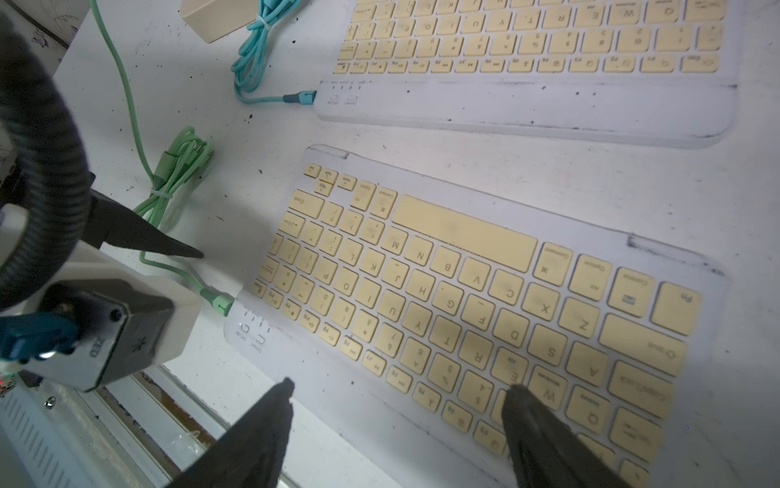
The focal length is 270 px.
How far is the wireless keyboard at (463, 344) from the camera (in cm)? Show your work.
True span ≈ 25.9 cm
Edges: (248, 282), (691, 410)
Span in the image = √((691 - 248)² + (410 - 282)²) = 461 px
Depth = focal length · true span / span in the image = 270 · 25.9 / 461 = 15.2 cm
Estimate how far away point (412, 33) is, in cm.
21.3
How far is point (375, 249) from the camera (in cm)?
18.1
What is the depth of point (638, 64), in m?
0.152
